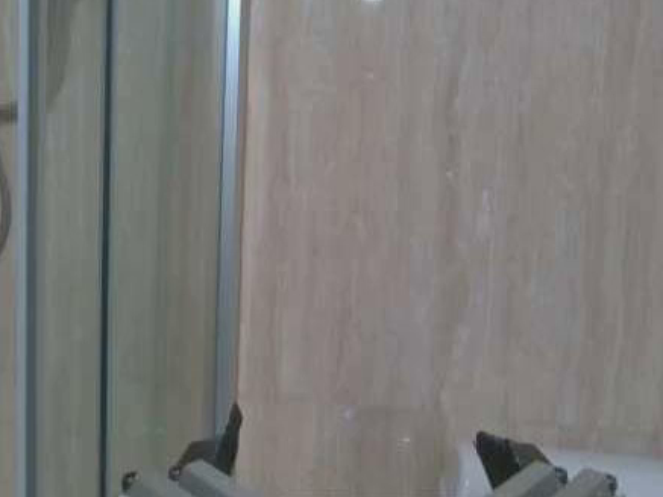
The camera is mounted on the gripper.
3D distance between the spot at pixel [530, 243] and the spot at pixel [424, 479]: 33.7 centimetres
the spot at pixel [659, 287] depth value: 78.1 centimetres
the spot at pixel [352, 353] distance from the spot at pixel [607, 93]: 52.0 centimetres
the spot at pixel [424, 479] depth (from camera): 77.8 centimetres
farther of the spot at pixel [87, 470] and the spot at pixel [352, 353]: The spot at pixel [352, 353]
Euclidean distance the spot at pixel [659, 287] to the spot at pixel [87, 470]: 83.3 centimetres
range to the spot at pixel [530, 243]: 79.6 centimetres
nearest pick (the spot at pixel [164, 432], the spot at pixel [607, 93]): The spot at pixel [164, 432]
